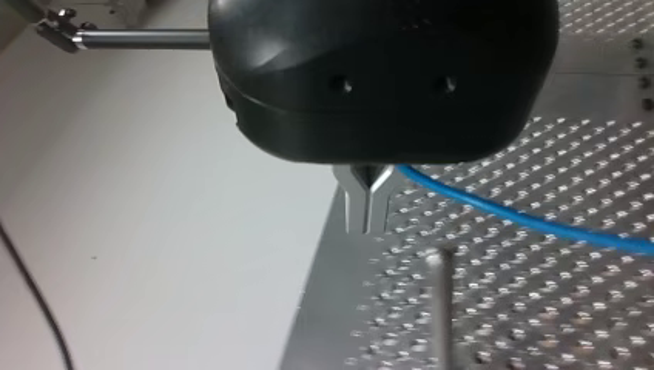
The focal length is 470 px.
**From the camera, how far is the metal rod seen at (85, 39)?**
The metal rod seen at (85, 39) sits about 74.0 centimeters away.

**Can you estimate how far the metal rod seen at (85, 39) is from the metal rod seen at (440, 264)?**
Just about 75.6 centimeters.

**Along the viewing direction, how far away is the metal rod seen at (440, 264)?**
It's roughly 18.4 centimeters from the lens.

